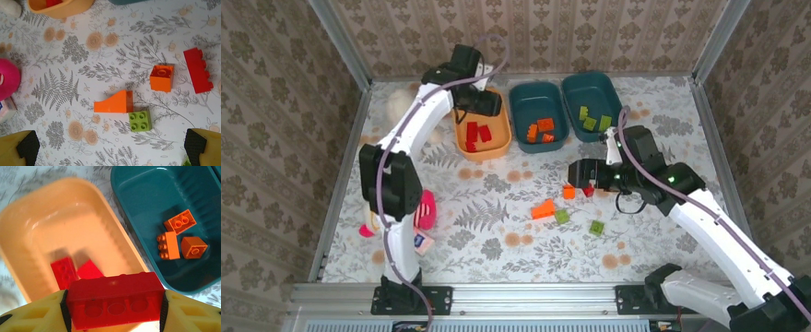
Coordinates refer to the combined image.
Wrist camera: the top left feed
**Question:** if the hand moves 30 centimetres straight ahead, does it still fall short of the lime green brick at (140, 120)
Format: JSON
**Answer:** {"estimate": false}

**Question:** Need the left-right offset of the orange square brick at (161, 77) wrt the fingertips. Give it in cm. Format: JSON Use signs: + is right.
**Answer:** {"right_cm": 7.8}

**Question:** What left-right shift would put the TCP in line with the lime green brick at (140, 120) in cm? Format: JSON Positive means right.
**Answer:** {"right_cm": 5.0}

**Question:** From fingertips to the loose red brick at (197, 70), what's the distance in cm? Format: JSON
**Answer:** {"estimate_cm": 18.6}

